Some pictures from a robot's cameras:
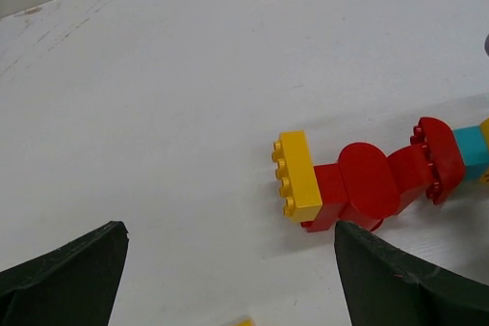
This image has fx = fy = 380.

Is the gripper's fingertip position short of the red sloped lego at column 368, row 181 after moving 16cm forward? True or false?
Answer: False.
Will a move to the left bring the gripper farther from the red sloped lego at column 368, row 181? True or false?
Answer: True.
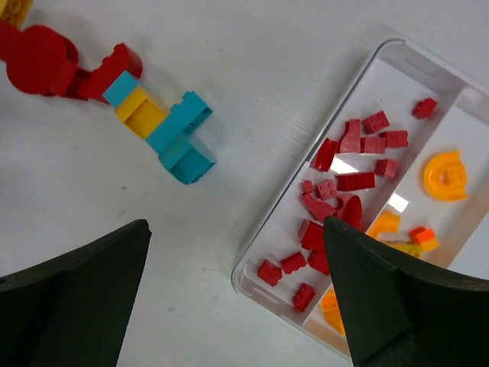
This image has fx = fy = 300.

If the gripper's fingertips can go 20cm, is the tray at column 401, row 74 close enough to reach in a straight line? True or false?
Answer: False.
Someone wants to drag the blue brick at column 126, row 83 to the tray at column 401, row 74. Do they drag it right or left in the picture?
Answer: Right.
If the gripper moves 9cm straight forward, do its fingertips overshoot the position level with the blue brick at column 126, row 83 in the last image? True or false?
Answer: False.
